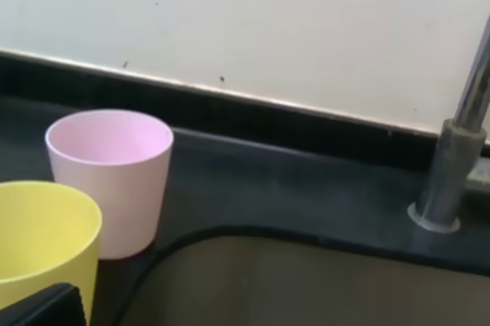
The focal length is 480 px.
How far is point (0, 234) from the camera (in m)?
0.254
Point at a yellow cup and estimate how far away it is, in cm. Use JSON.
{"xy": [3, 241], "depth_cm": 25.6}
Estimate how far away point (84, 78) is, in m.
0.491
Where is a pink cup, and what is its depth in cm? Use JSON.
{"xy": [107, 143], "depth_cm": 33.3}
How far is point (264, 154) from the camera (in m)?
0.495
